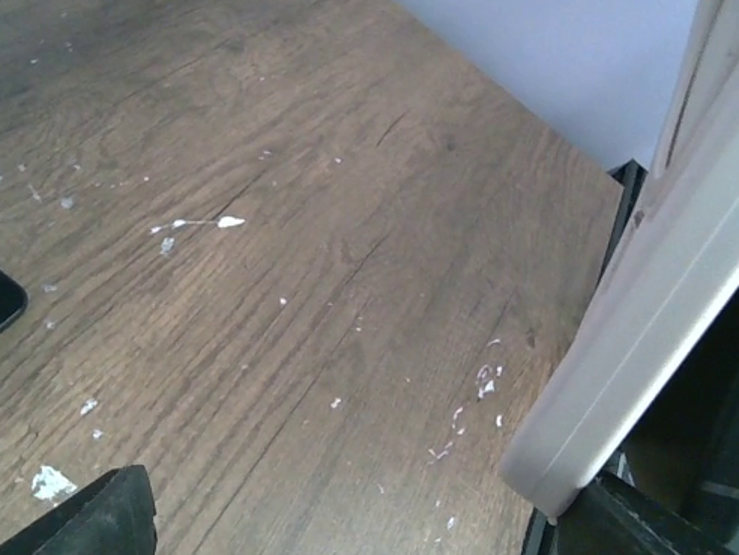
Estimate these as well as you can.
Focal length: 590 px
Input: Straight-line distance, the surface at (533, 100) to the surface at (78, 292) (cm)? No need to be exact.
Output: About 60 centimetres.
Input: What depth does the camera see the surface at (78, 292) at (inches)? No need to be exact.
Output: 13 inches.
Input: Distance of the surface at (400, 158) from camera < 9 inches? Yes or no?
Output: No.
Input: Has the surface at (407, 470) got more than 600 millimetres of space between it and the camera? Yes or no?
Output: No.
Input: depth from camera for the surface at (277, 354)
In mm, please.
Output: The depth is 379 millimetres.
